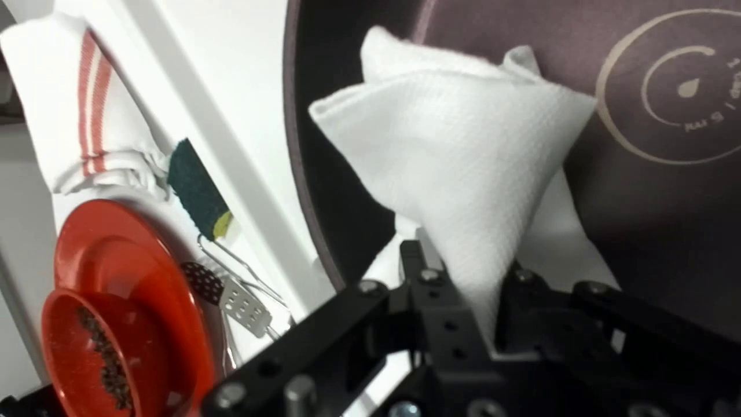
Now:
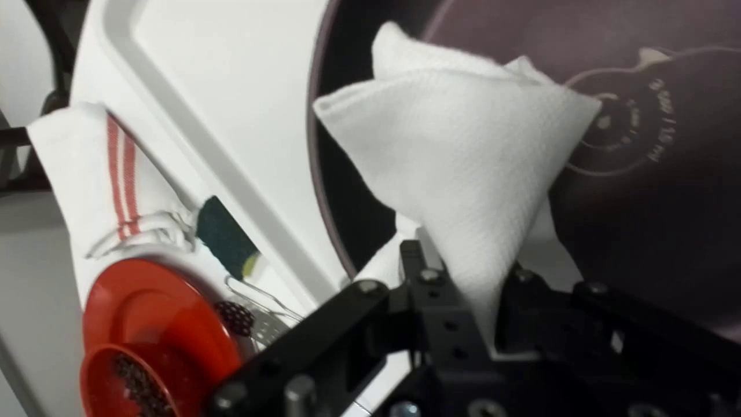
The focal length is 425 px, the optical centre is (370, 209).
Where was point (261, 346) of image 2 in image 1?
[231, 320]
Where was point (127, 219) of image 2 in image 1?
[91, 152]
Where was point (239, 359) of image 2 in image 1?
[203, 327]
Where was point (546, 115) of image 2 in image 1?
moved
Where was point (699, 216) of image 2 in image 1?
out of view
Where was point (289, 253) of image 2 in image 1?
[265, 217]
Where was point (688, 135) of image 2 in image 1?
out of view
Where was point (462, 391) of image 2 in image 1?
on the gripper
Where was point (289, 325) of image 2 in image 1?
[261, 300]
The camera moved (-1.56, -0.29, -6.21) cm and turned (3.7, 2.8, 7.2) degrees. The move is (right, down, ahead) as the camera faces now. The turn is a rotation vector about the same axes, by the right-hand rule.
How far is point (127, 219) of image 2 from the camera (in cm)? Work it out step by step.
Match in image 1: (91, 152)
Lens distortion: small
Corrected for the turn = (91, 152) rotated by (-3.7, -2.8, -7.2) degrees = (58, 216)
Parallax in x = 58 - 127 = -69 px
Pixels from centre = 58 - 370 = -312 px
Depth = (focal length * move right - pixels from centre * move ahead) / parallax = (425 * (-1.56) - (-312) * (-6.21)) / (-69) = (-663 - 1937.52) / (-69) = -2600.52 / (-69) = 37.7 cm
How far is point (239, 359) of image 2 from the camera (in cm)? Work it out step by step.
Match in image 1: (203, 327)
Lens distortion: small
Corrected for the turn = (203, 327) rotated by (-3.7, -2.8, -7.2) degrees = (193, 382)
Parallax in x = 193 - 239 = -46 px
Pixels from centre = 193 - 370 = -177 px
Depth = (focal length * move right - pixels from centre * move ahead) / parallax = (425 * (-1.56) - (-177) * (-6.21)) / (-46) = (-663 - 1099.17) / (-46) = -1762.17 / (-46) = 38.3 cm
